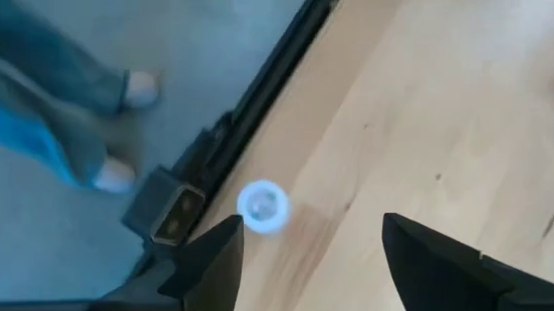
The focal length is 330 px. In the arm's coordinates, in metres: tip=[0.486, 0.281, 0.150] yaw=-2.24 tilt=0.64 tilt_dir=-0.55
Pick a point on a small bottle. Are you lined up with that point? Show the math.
Small bottle: at (262, 200)
Where the gripper would land if lowered vertically: (314, 250)
Error right in the picture ≈ -0.032 m
Error up in the picture ≈ 0.028 m
Picture right, in the arm's axes = (cos(yaw), sin(yaw)) = (cos(-2.24), sin(-2.24)) = (-0.620, -0.784)
Picture up, in the arm's axes = (-sin(yaw), cos(yaw)) = (0.784, -0.620)
Move = error right · picture right + error up · picture up = -0.032 · (-0.620, -0.784) + 0.028 · (0.784, -0.620) = (0.042, 0.008) m
Goal = tip + move = (0.486, 0.281) + (0.042, 0.008) = (0.528, 0.289) m
Distance to move = √(0.042² + 0.008²) = 0.043 m
Lined up (within 0.02 m)? 0.043 ≥ 0.02, so no
